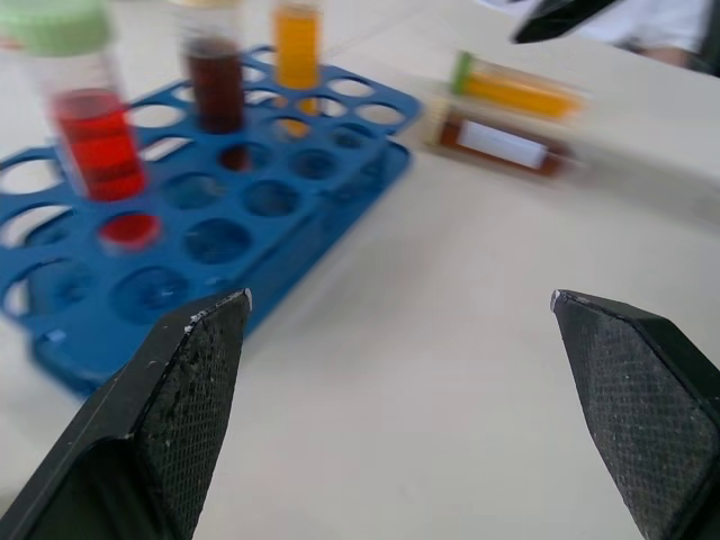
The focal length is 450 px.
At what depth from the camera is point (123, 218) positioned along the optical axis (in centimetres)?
19.2

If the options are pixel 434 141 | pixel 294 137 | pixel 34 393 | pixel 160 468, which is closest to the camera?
pixel 160 468

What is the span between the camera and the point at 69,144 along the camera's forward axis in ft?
0.574

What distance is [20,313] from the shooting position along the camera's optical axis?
0.155m

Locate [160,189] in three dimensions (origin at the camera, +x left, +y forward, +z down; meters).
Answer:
(0.092, 0.205, -0.037)

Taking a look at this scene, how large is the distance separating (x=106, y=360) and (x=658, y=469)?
0.494ft

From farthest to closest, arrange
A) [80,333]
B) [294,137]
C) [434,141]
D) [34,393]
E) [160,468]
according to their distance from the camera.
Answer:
[434,141] > [294,137] > [34,393] > [80,333] > [160,468]

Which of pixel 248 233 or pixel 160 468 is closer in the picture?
pixel 160 468

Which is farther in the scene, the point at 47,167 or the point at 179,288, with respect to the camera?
the point at 47,167

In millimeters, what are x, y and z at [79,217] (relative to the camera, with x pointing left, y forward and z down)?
(119, 188, -22)

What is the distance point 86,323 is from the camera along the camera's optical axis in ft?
0.505

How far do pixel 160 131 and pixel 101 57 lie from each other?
76 millimetres

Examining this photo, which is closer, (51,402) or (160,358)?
(160,358)

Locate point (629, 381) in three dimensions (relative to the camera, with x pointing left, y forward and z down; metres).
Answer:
(-0.044, 0.072, 0.018)

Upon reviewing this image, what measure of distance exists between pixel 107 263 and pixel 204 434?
0.127 metres

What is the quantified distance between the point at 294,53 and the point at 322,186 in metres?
0.107

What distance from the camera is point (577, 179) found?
0.330m

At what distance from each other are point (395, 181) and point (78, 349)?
210mm

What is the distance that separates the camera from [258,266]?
0.189 meters

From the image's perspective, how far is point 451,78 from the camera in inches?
16.41

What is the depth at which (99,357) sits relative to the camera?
0.146m

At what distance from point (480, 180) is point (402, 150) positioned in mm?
60

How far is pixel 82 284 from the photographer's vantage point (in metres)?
0.176
